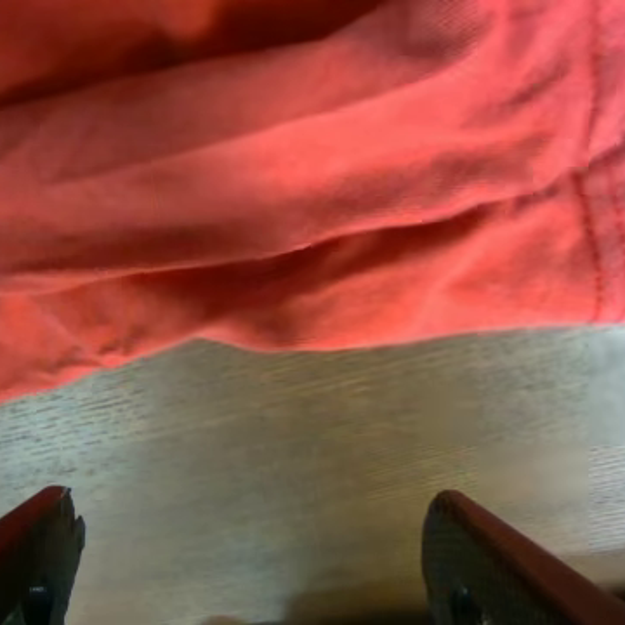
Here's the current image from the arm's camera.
Question: What would it take, sideways and vertically, for the arm to point at the red fabric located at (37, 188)? [millimeters] No need to be exact.
Answer: left: 57; up: 39

Question: Say the depth of the red fabric. [millimeters] No need to be exact. Leave out the unit.
Answer: 148

